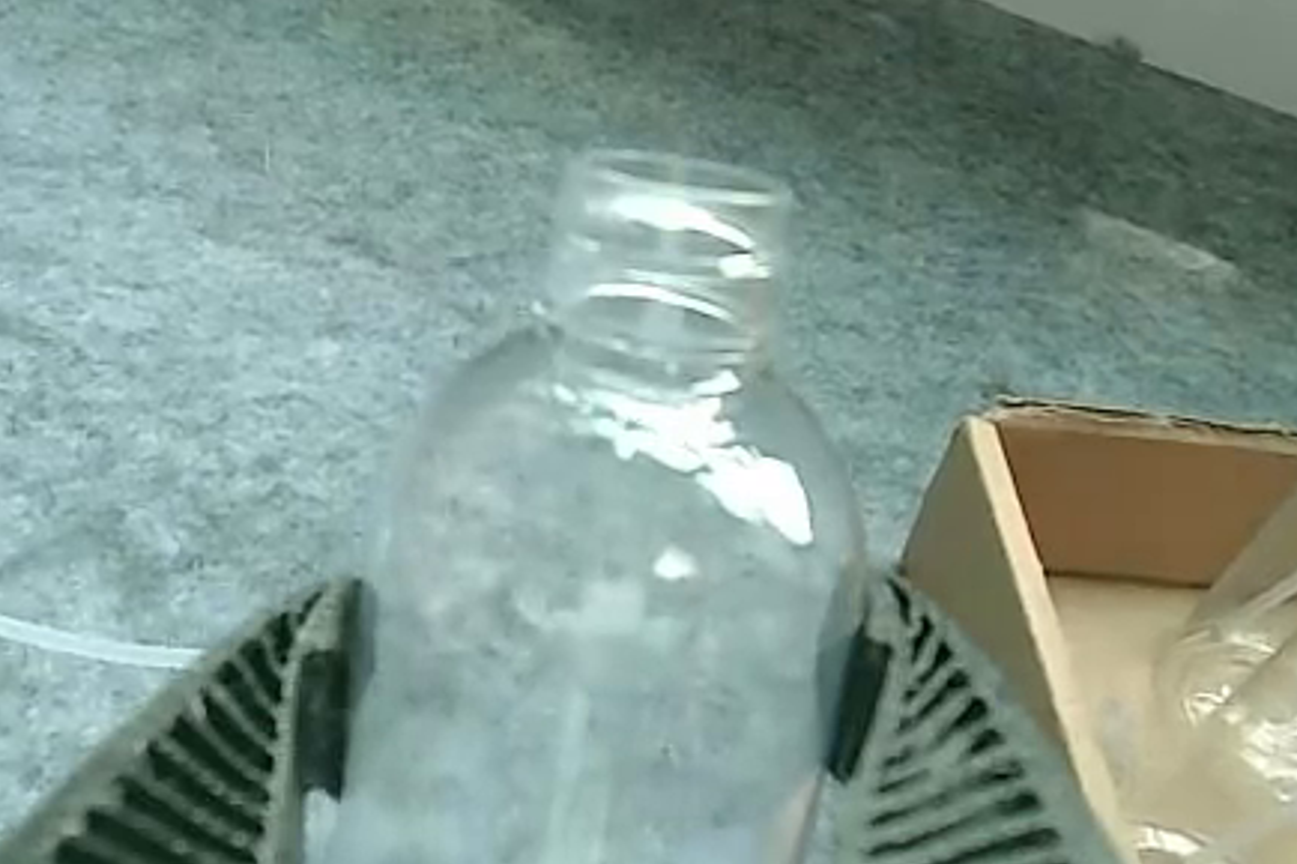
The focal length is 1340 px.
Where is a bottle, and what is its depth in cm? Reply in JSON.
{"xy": [617, 605], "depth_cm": 11.1}
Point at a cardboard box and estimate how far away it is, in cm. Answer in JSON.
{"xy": [1074, 527], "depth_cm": 25.5}
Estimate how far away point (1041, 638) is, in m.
0.20
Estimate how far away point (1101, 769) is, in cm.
18.7
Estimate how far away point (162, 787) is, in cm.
9.4
